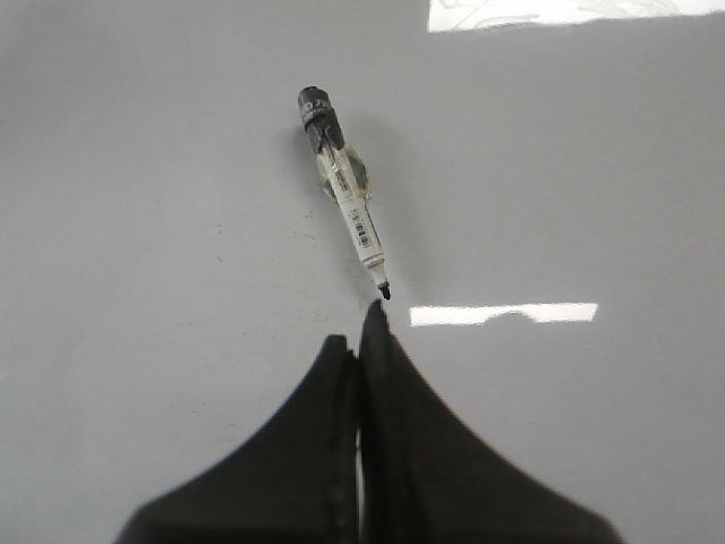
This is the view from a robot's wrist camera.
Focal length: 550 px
<question>What distance separates the whiteboard at (x=135, y=171) from the marker at (x=347, y=205), in mm?</question>
<answer>142 mm</answer>
<question>how far is pixel (x=418, y=120) from pixel (x=566, y=491) in real life
(in mm)</question>
<answer>239 mm</answer>
<question>How much distance separates the camera from pixel (x=566, y=491), in mm?</question>
<answer>318 mm</answer>
<question>What's the distance from my viewpoint to the marker at (x=347, y=205), in mm?</question>
<answer>328 mm</answer>
